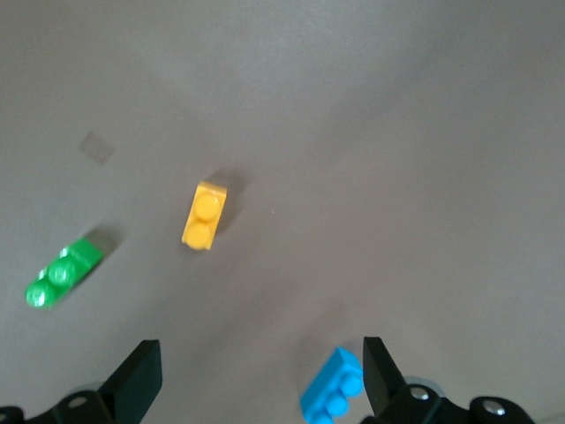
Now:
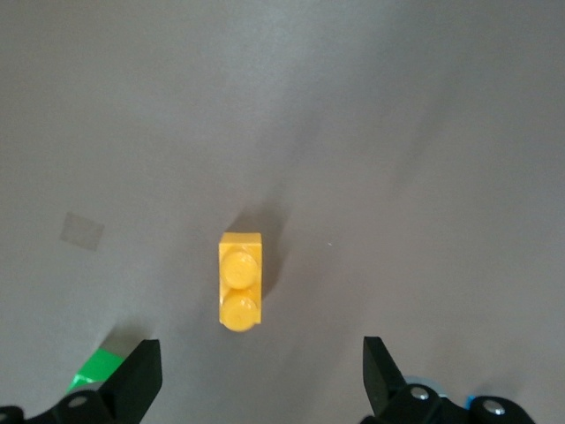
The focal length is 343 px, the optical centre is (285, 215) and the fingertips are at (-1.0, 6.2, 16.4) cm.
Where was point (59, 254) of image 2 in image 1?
[74, 160]
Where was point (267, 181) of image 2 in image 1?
[243, 154]
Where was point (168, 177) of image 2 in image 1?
[173, 129]
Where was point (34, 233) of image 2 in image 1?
[60, 139]
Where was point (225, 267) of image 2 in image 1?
[197, 202]
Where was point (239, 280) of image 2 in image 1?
[204, 213]
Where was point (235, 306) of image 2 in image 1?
[196, 231]
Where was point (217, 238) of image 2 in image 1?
[195, 183]
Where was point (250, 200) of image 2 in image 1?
[226, 164]
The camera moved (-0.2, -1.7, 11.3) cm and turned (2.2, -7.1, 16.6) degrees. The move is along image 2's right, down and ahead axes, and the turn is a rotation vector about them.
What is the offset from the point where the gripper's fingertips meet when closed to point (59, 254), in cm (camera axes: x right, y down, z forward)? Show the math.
Same point in image 1: (74, 160)
Lens distortion: small
Corrected for the turn = (74, 160) rotated by (-2.2, 7.1, -16.6) degrees = (124, 229)
Shift in x = 124 − 59 = 65 px
Pixels from centre = 124 − 285 = -161 px
Depth = (focal length × move right − pixels from centre × move ahead) / shift = (343 × (-0.2) − (-161) × 11.3) / 65 = (-68.6 − (-1819.3)) / 65 = 1750.7 / 65 = 26.9 cm
Right of the camera ≈ -17.9 cm
Down from the camera ≈ 3.1 cm
Offset = (right, down, depth) − fingertips = (-17.9, 3.1, 26.9) − (-1.0, 6.2, 16.4) = (-16.9, -3.1, 10.5) cm
Would closing now pinch that exact spot? no
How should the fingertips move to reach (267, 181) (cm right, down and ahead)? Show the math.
Same point in image 1: (243, 154)
Lens distortion: small
Corrected for the turn = (243, 154) rotated by (-2.2, 7.1, -16.6) degrees = (272, 176)
Shift in x = 272 − 267 = 5 px, too small to triangulate
Estimated depth ≈ 27.9 cm
Right of the camera = (x − centre x) × depth / focal length = (267 − 285) × 27.9 / 343 = -1.5 cm
Down from the camera = (y − centre y) × depth / focal length = (181 − 215) × 27.9 / 343 = -2.8 cm
Offset = (right, down, depth) − fingertips = (-1.5, -2.8, 27.9) − (-1.0, 6.2, 16.4) = (-0.5, -9.0, 11.5) cm
Would closing now pinch that exact spot? no
